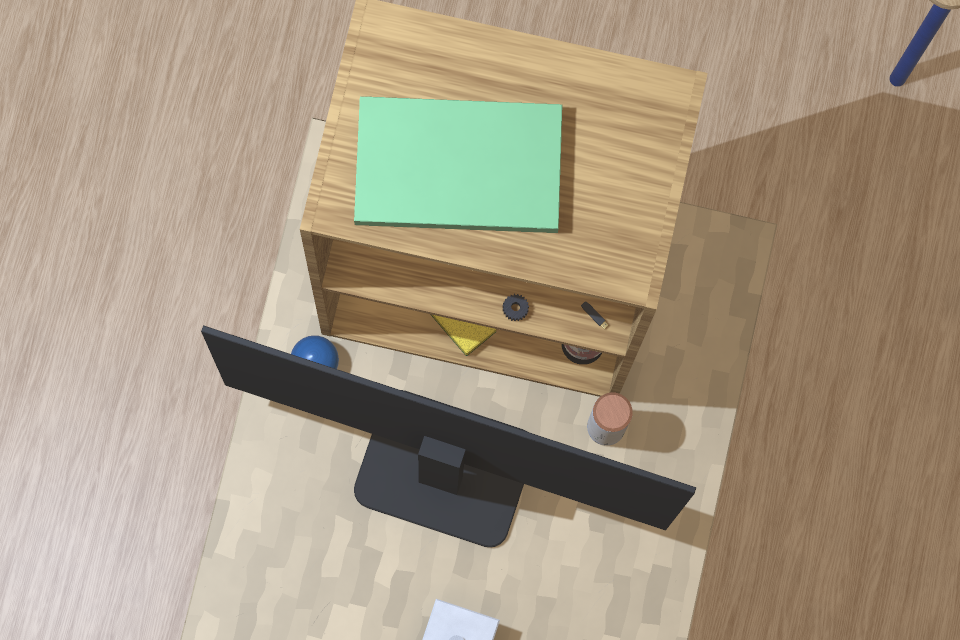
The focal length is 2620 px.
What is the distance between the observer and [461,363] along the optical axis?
3613 mm

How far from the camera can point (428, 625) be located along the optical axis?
3.494 metres

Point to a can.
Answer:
[609, 419]

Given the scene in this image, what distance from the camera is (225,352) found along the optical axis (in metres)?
3.202

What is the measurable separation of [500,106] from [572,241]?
176 millimetres

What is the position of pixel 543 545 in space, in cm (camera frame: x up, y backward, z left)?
(-30.8, -358.0, -8.7)

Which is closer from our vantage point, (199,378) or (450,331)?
(450,331)

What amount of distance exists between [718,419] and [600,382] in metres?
0.171

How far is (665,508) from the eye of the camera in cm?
326.5

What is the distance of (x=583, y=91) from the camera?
304.0 centimetres

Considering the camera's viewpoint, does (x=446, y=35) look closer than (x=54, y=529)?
Yes

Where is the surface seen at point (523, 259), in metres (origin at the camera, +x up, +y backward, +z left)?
(0.069, -3.000, -0.050)

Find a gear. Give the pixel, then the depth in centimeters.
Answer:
[517, 301], 329.7 centimeters

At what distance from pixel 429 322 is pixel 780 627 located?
1.010 metres

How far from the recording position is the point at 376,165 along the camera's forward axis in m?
2.995

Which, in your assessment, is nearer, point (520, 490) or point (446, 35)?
point (446, 35)

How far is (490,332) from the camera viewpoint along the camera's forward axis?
11.799ft

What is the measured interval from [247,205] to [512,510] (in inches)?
41.25

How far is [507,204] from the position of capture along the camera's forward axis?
2989mm
